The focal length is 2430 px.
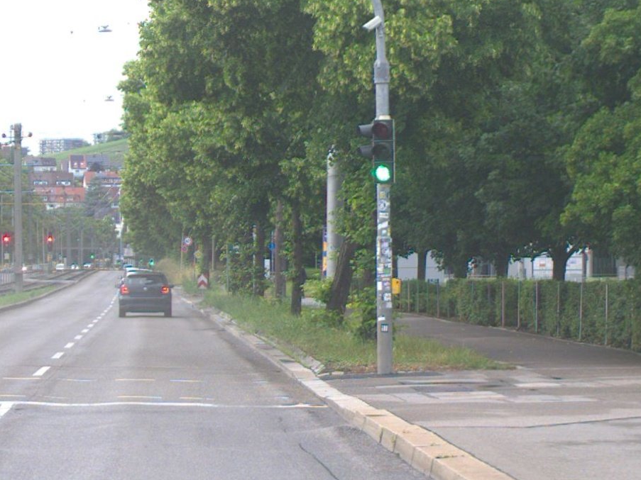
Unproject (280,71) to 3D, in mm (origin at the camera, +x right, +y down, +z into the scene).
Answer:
(-699, -2865, 41810)

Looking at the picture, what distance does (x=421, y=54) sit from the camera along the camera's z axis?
34.4m

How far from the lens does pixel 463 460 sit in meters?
16.3

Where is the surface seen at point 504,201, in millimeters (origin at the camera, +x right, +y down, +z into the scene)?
(4511, -950, 60283)

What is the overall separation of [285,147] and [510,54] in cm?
2303

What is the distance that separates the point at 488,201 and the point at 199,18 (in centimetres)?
2102

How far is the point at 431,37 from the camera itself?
34033mm

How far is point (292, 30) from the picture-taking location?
3735cm

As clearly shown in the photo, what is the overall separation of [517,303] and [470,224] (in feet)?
8.59

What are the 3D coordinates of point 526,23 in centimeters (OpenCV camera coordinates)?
(312, -327, 3714)

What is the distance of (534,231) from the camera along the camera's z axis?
188 feet

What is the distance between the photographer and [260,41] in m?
39.0

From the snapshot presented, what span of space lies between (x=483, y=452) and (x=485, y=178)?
43401 millimetres

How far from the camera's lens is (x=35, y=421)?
22.4 metres

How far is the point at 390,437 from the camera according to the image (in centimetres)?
2037

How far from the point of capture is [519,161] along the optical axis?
168 ft
